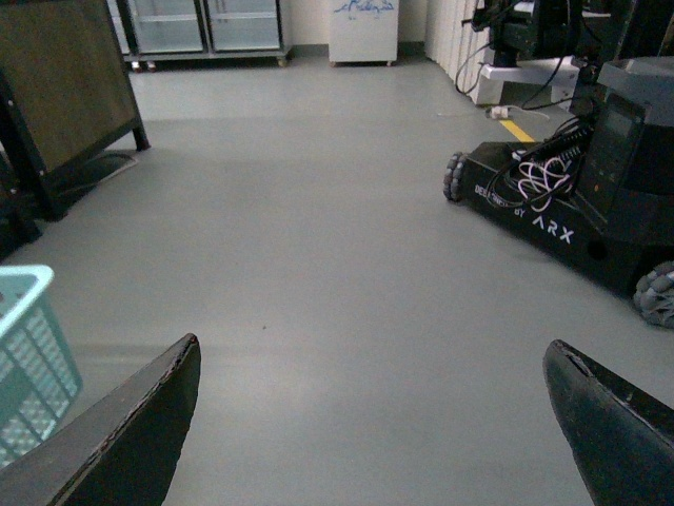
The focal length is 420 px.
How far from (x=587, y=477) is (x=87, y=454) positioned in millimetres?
93

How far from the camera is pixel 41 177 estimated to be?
1.236 meters

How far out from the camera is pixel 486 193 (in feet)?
3.761

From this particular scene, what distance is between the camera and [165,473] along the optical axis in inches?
3.31

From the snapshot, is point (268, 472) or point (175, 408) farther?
point (268, 472)

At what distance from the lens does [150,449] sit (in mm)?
77

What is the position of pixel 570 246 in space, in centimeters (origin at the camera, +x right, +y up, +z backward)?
(53.5, 2.8, -95.8)

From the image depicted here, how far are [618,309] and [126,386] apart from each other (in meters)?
1.065

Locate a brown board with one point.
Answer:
(63, 95)

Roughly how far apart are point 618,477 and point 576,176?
0.959 m

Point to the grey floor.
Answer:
[317,242]

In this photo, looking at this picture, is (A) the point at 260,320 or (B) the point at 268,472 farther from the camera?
(A) the point at 260,320

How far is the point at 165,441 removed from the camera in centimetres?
8.2

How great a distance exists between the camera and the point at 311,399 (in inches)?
29.01

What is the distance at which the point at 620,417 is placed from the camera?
0.249ft

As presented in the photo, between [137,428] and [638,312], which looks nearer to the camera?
[137,428]

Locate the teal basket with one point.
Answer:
(26, 349)

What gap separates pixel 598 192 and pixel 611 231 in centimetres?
8.2

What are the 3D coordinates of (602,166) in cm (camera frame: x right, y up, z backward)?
(51.6, 17.9, -80.8)

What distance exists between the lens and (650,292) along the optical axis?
0.836 metres
